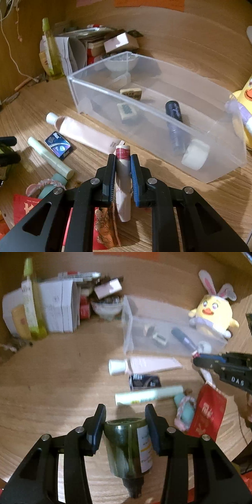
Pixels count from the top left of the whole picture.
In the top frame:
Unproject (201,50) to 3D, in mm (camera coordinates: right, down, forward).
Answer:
(194, -192, 212)

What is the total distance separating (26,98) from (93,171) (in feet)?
1.043

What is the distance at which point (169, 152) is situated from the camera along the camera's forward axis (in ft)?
0.452

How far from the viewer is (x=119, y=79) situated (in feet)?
0.861

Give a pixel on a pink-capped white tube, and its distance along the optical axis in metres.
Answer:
(123, 180), 0.106 metres

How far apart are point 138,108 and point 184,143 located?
59mm

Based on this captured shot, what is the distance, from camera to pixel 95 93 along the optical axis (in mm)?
145

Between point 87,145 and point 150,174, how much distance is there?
0.107 m

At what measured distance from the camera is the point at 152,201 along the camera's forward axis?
6.3 centimetres

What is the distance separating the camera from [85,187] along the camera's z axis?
69 mm

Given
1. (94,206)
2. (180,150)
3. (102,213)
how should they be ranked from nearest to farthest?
(94,206)
(102,213)
(180,150)

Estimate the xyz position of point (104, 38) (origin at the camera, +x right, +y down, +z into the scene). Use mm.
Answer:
(-50, -223, 240)

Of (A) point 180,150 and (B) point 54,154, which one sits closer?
(A) point 180,150

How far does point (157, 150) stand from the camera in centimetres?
15.2

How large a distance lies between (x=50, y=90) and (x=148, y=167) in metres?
0.313

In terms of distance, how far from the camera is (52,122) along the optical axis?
0.595ft

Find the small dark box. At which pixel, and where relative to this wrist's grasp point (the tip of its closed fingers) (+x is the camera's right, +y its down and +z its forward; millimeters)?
(57, 145), offset (-99, -10, 31)

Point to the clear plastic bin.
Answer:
(104, 90)

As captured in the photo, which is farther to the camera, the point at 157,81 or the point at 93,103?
the point at 157,81

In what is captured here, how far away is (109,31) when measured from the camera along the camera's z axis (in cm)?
24.4
